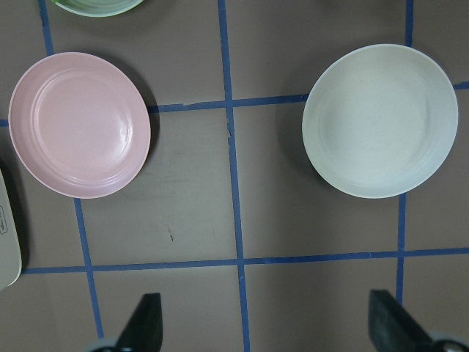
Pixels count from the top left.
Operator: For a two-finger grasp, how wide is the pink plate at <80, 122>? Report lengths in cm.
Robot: 19.7 centimeters
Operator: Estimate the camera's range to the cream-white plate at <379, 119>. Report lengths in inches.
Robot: 18.0 inches
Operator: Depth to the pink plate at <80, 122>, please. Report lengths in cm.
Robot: 48.3 centimeters
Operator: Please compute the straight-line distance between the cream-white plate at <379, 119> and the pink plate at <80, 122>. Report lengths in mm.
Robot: 415 millimeters
